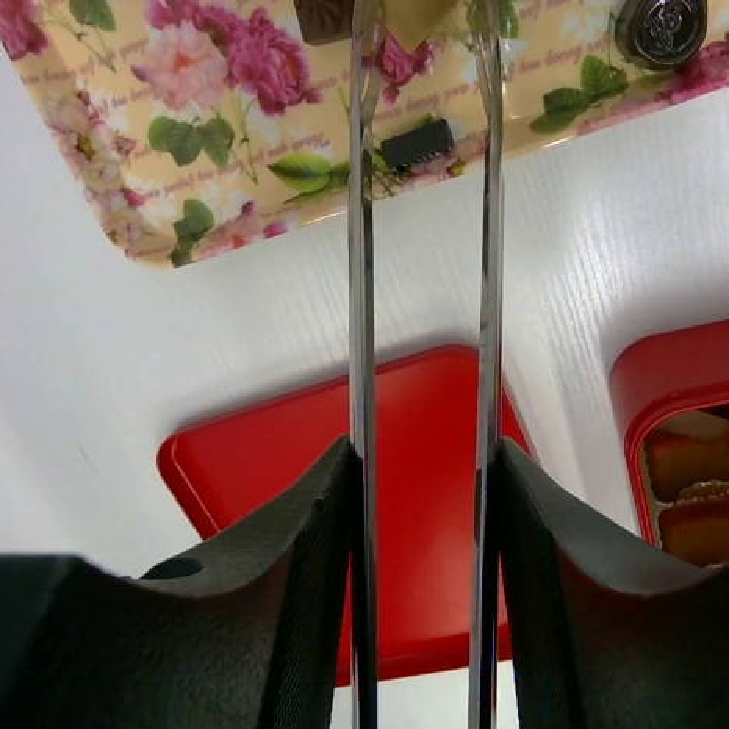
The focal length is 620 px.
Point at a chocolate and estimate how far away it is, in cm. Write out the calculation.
Position in the image: (337, 27)
Endpoints: (299, 22), (351, 22)
Size in pixels = 351 - 299 = 52 px
True size ≈ 1.8 cm
Distance = focal length × true size / size in pixels = 620 × 1.8 / 52 = 21.5 cm
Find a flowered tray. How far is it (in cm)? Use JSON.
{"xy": [194, 118], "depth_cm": 24.0}
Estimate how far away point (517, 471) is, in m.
0.12
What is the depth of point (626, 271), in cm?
24.6
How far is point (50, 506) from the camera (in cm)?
35.3
